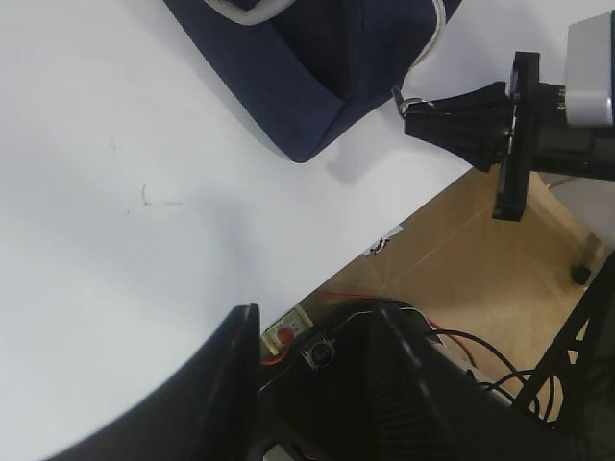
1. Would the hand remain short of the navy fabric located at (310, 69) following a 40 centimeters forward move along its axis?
No
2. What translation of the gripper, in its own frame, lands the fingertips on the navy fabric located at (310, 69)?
0.2 centimeters left, then 4.9 centimeters up, then 24.6 centimeters forward
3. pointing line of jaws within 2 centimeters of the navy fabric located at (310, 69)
No
